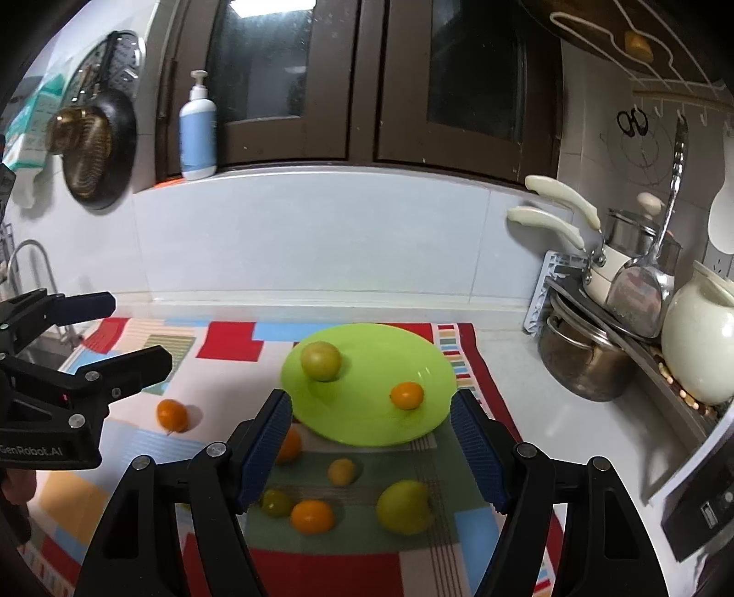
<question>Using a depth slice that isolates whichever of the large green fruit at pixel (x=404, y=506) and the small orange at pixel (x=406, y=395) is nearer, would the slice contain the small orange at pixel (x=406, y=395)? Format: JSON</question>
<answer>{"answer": "no"}</answer>
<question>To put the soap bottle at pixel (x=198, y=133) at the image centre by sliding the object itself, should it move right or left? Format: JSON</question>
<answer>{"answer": "right"}</answer>
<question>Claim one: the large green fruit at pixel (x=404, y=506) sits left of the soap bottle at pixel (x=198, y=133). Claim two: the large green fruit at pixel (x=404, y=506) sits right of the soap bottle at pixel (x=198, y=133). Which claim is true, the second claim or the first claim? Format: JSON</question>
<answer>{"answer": "the second claim"}</answer>
